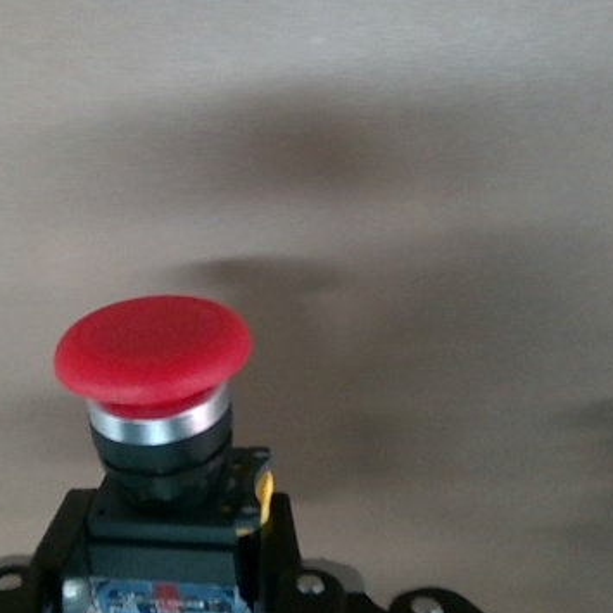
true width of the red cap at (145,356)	4 centimeters
